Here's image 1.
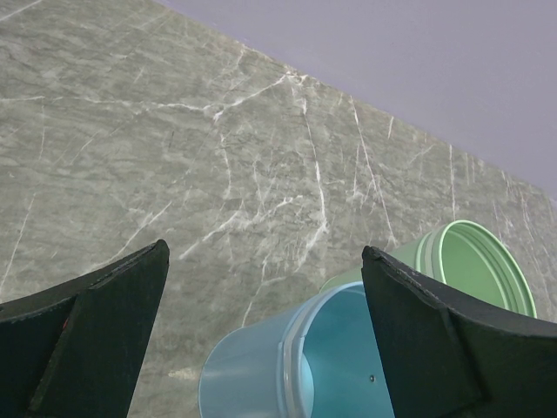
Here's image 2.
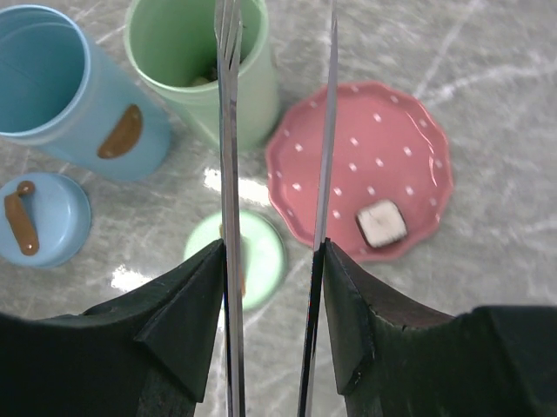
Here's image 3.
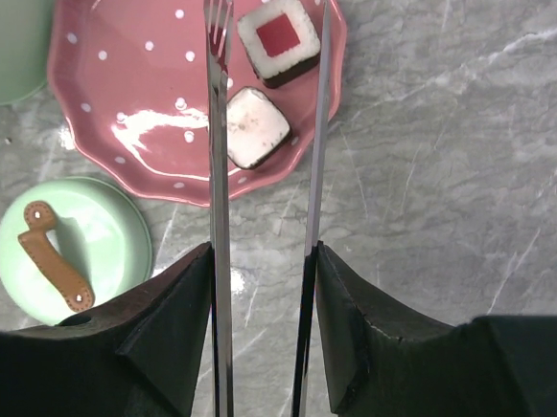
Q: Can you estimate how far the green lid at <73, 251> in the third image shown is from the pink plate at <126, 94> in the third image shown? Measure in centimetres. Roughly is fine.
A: 11cm
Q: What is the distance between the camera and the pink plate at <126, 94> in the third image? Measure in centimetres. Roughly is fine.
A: 26cm
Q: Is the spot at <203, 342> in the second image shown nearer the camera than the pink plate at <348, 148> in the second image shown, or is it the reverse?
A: the spot at <203, 342> in the second image shown
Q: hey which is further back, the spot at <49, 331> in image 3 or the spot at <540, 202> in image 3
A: the spot at <540, 202> in image 3
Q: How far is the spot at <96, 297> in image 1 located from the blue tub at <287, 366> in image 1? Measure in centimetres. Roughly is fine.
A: 10cm
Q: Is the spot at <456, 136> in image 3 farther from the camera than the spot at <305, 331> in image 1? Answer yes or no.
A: yes
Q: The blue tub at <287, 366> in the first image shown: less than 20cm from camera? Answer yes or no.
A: yes
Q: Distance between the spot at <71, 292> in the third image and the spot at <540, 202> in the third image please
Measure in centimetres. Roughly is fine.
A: 32cm
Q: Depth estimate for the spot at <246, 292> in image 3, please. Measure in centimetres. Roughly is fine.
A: 27cm
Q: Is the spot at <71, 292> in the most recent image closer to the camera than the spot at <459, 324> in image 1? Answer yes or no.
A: no
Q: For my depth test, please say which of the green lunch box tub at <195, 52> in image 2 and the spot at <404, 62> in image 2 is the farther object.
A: the spot at <404, 62> in image 2
